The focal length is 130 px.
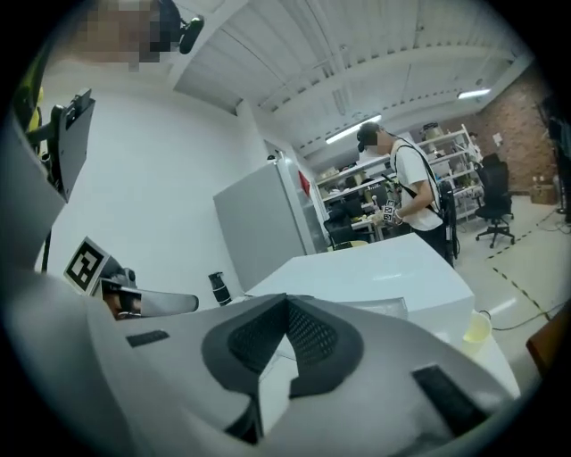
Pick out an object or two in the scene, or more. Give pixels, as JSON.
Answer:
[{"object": "microwave", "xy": [375, 273]}]

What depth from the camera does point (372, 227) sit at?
2.24 meters
